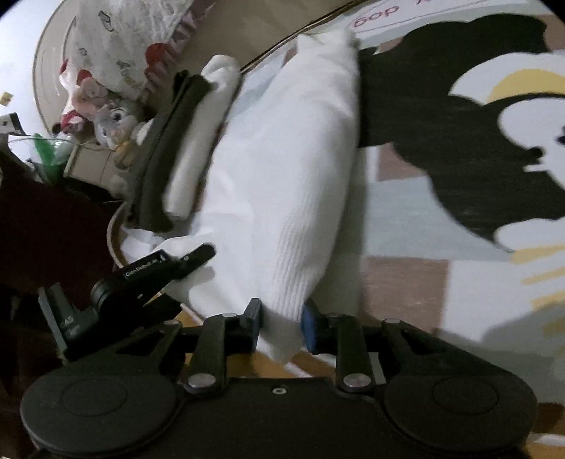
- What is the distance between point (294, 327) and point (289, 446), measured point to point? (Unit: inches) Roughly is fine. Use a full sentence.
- A straight line from point (294, 327) to point (289, 446) would be 3 inches long.
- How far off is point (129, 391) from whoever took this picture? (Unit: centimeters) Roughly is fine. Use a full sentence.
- The range from the camera to point (129, 391) is 5 centimeters.
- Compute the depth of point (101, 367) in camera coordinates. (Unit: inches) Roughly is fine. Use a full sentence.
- The distance from the camera to point (101, 367) is 2 inches.
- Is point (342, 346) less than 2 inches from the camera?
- No.
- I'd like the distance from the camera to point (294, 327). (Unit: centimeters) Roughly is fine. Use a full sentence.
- In camera coordinates, point (294, 327) has a depth of 12 centimeters.
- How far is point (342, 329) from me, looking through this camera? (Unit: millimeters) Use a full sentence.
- Point (342, 329) has a depth from the camera of 86 millimeters.
